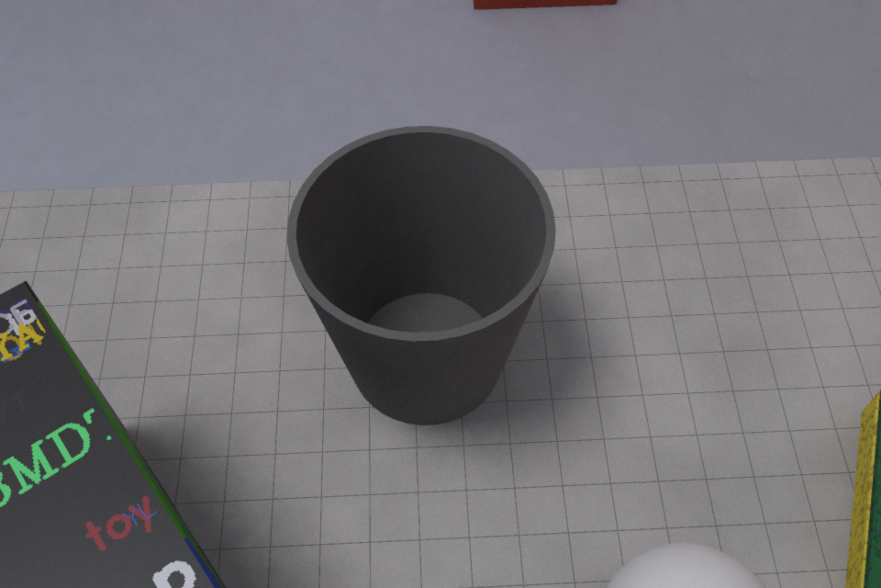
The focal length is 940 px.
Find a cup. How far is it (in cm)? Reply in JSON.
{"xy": [422, 264], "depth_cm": 37.3}
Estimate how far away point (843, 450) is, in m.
0.351
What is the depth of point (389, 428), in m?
0.357
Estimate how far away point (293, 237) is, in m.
0.300
